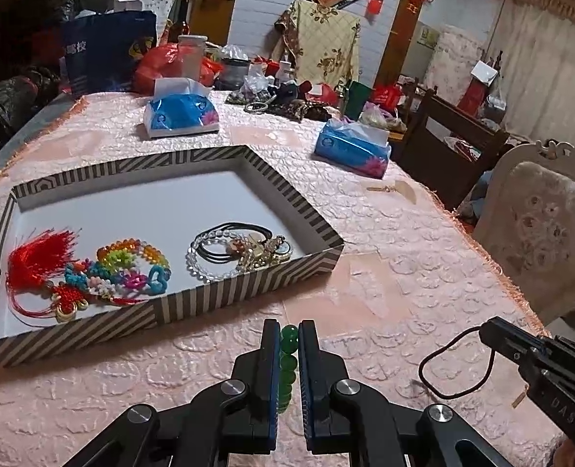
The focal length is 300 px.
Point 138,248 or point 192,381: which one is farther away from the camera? point 138,248
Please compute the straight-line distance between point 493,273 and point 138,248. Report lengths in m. 0.47
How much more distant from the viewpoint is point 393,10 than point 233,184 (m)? 2.22
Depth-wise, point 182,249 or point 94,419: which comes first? point 94,419
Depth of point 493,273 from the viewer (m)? 0.38
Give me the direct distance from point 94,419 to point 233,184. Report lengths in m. 0.32
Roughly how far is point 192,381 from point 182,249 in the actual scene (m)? 0.14
